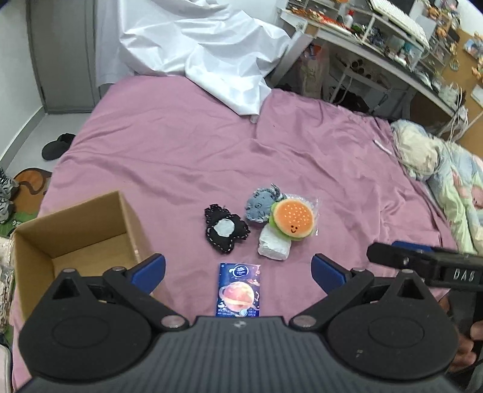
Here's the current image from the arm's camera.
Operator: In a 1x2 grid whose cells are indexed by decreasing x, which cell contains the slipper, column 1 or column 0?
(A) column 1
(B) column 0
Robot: (A) column 1
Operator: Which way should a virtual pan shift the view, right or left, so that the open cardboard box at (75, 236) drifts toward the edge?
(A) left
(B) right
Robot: (B) right
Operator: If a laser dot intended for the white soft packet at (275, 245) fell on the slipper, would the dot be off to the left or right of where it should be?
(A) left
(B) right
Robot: (A) left
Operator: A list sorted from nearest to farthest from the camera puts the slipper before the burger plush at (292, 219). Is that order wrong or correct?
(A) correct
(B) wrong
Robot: (B) wrong
